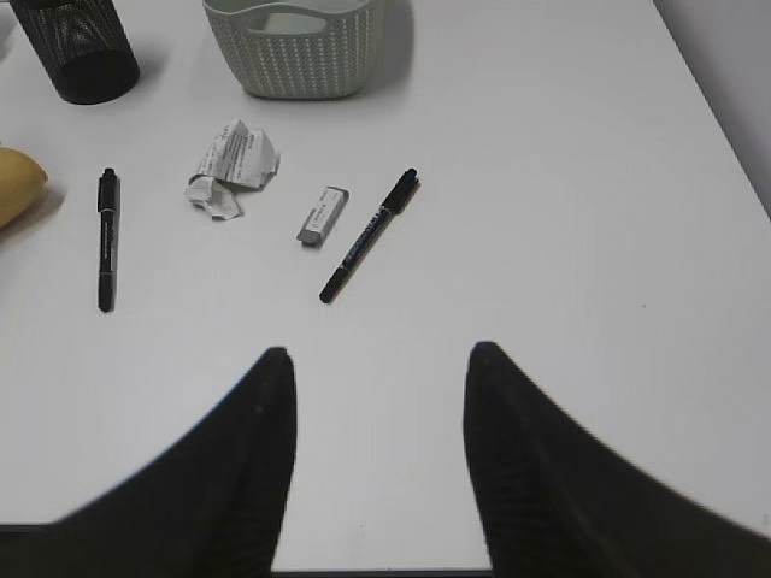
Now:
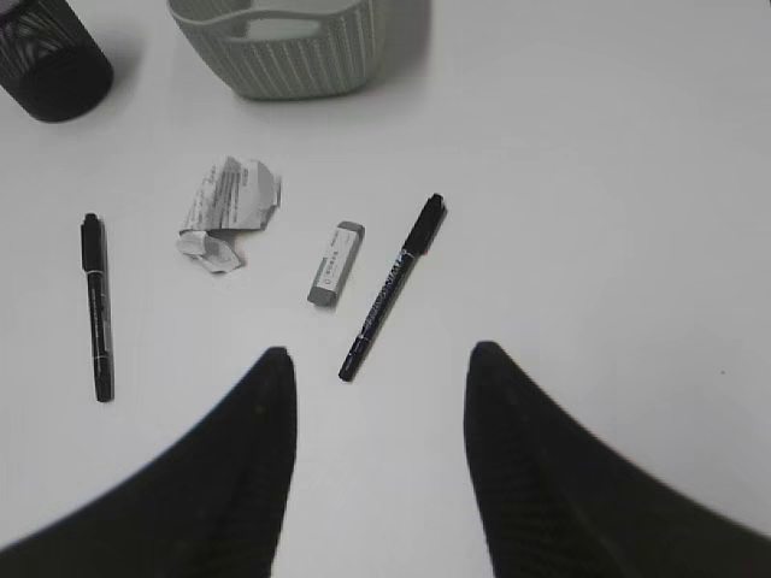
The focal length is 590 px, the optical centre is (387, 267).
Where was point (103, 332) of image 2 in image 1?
[110, 256]
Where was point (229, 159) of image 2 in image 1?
[240, 122]
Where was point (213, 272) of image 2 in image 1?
[215, 217]
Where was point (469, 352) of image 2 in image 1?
[434, 284]
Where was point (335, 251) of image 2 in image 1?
[323, 204]
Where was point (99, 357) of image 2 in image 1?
[104, 273]
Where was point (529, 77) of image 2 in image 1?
[491, 96]
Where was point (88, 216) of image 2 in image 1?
[107, 170]
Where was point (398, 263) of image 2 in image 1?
[377, 215]
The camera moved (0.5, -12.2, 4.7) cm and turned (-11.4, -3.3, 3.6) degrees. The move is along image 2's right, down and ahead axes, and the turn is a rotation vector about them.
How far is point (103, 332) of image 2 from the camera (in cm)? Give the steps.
In image 1: (110, 256)
Lens distortion: small
Without the rotation = (110, 256) rotated by (11.4, 3.3, -3.6) degrees = (141, 155)
Parallax in y = 155 − 332 = -177 px
Pixels from centre = 155 − 267 = -112 px
Depth = (focal length × move down − pixels from centre × move ahead) ÷ parallax = (590 × (-12.2) − (-112) × 4.7) ÷ (-177) = (-7198 − (-526.4)) ÷ (-177) = -6671.6 ÷ (-177) = 37.7 cm
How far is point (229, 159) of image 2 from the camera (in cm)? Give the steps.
In image 1: (240, 122)
Lens distortion: small
Without the rotation = (240, 122) rotated by (11.4, 3.3, -3.6) degrees = (254, 2)
Parallax in y = 2 − 159 = -157 px
Pixels from centre = 2 − 267 = -265 px
Depth = (focal length × move down − pixels from centre × move ahead) ÷ parallax = (590 × (-12.2) − (-265) × 4.7) ÷ (-157) = (-7198 − (-1245.5)) ÷ (-157) = -5952.5 ÷ (-157) = 37.9 cm
